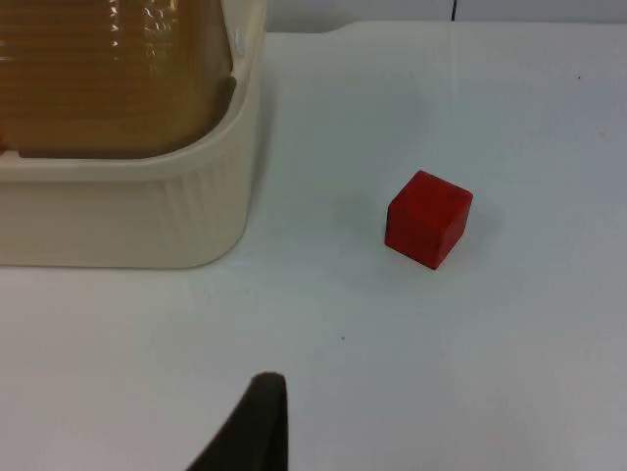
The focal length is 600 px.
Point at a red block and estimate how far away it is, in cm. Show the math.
Pixel: (428, 218)
Opposite edges: (407, 256), (445, 180)
Span in the image = sqrt((445 - 407)**2 + (256 - 180)**2) = 85 px
Real span ~ 6.7 cm
Distance = focal length * real span / span in the image = 600 * 6.7 / 85 = 47.3 cm
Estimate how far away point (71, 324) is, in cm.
46.5
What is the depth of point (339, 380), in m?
0.425
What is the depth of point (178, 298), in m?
0.476
